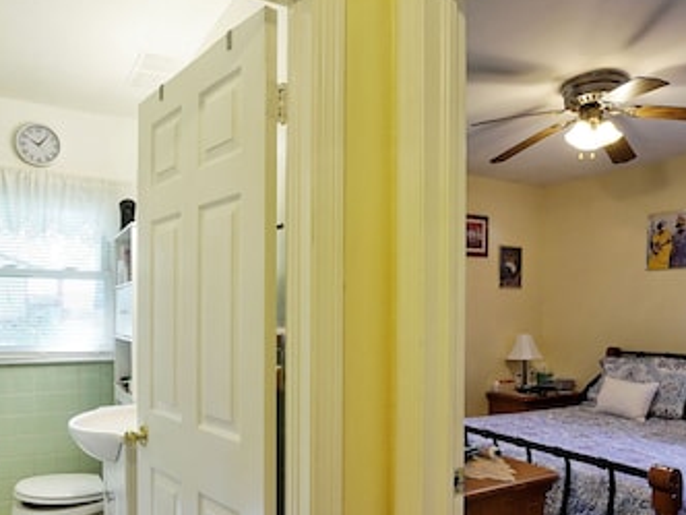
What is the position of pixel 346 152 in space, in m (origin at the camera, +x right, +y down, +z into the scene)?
(0.00, -0.21, 1.17)

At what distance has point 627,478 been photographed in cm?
204

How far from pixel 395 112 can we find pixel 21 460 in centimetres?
281

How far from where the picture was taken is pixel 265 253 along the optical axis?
123 centimetres

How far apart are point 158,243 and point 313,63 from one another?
807 millimetres

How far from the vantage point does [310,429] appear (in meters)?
1.09

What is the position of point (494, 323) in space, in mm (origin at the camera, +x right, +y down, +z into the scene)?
(1292, 593, 4703)

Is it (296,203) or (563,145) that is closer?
(296,203)

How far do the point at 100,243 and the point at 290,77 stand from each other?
7.69ft

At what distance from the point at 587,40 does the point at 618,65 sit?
1.16ft

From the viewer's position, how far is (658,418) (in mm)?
3478

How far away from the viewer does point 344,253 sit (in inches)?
45.1

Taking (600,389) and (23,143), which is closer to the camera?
(23,143)

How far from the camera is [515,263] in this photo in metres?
4.86

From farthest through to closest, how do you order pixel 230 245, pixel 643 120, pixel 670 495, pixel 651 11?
pixel 643 120
pixel 651 11
pixel 670 495
pixel 230 245

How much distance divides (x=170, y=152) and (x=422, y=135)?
838mm

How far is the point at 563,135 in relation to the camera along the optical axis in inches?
139

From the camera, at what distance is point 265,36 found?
4.22 feet

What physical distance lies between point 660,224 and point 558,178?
35.6 inches

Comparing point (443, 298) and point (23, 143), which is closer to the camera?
point (443, 298)

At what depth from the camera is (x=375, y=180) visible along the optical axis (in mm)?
1213

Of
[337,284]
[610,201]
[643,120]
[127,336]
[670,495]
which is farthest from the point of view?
[610,201]

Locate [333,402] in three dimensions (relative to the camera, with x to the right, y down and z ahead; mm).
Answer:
(-22, 305, 1103)
